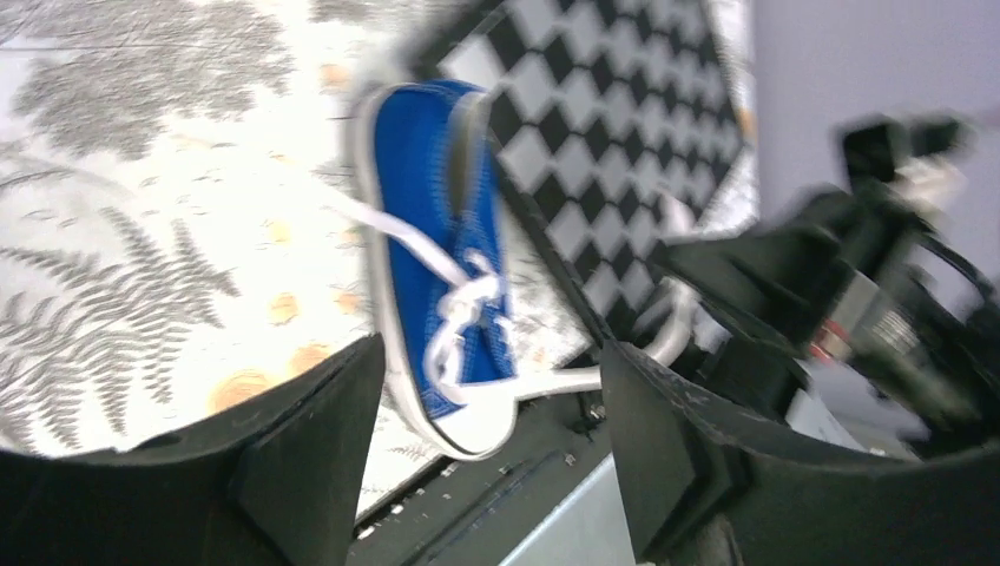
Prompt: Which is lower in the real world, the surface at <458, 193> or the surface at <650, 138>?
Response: surface at <650, 138>

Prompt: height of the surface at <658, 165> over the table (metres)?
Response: 0.02

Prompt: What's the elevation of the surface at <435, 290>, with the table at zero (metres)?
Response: 0.05

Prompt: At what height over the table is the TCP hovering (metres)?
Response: 0.19

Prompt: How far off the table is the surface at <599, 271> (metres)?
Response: 0.02

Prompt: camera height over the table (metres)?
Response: 0.30

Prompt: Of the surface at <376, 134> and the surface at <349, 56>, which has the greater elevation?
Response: surface at <376, 134>

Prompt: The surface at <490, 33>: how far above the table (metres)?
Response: 0.02

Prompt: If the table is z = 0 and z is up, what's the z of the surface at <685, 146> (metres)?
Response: 0.02

